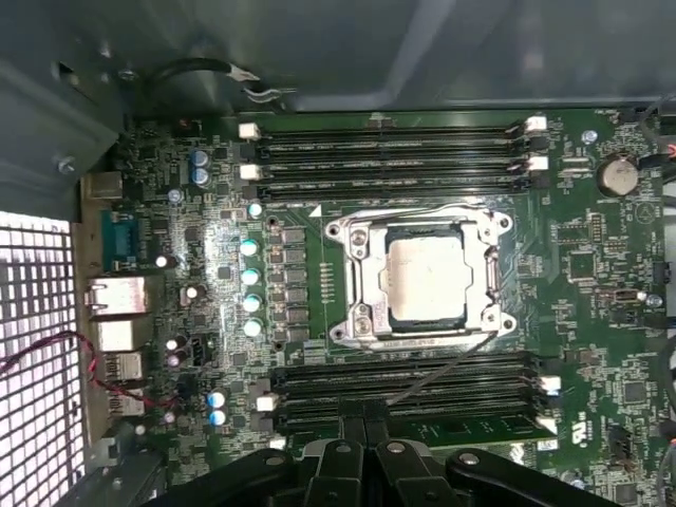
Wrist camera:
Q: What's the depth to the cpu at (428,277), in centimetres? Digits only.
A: 22.3
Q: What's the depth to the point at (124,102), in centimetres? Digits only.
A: 17.8
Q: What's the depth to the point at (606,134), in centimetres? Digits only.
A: 23.7
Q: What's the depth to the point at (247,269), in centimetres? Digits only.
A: 21.7
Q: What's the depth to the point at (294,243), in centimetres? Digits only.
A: 22.4
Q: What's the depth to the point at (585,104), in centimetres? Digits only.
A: 23.2
